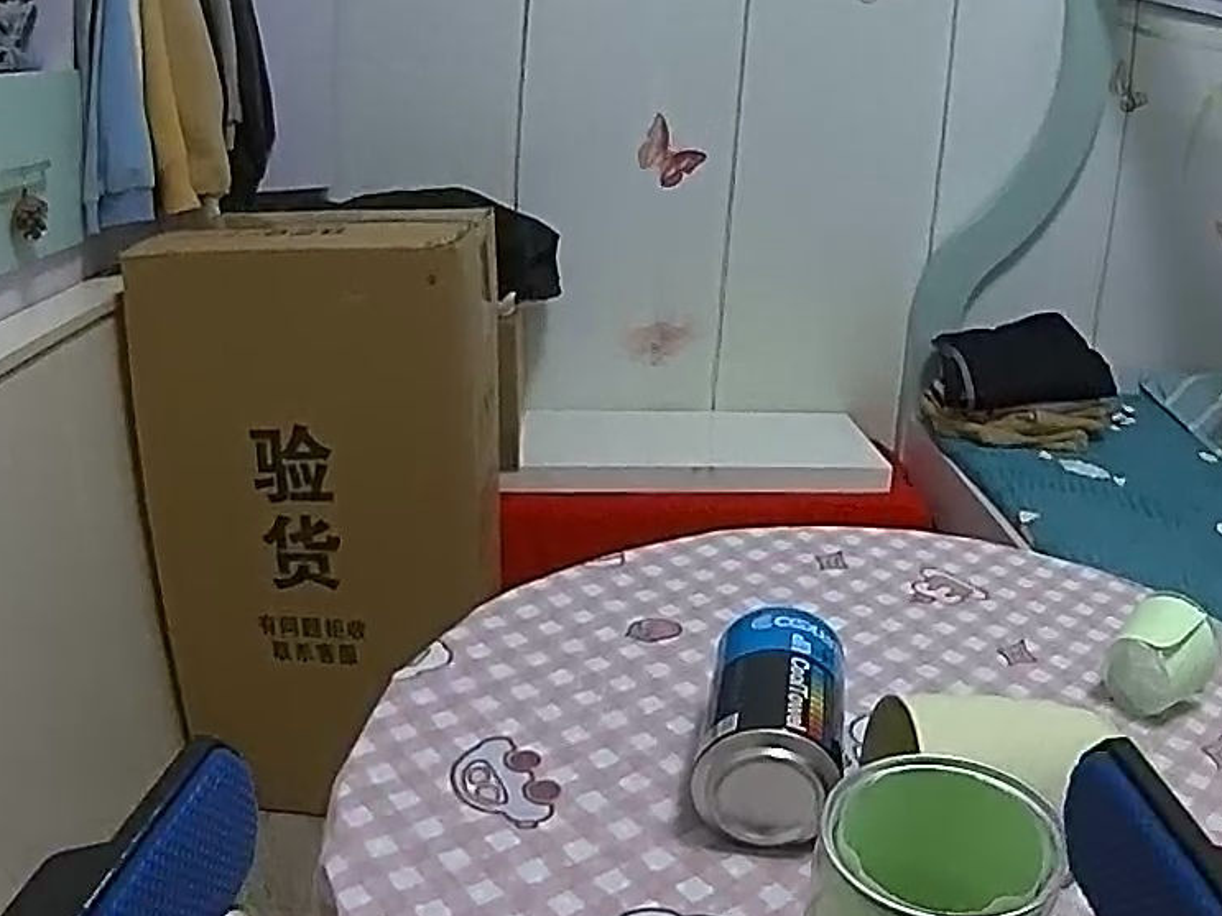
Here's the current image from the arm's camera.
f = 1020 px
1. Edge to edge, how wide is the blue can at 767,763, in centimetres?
~6 cm
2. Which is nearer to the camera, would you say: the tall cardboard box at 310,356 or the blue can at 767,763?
the blue can
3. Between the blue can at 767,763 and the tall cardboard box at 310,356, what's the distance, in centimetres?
~92 cm
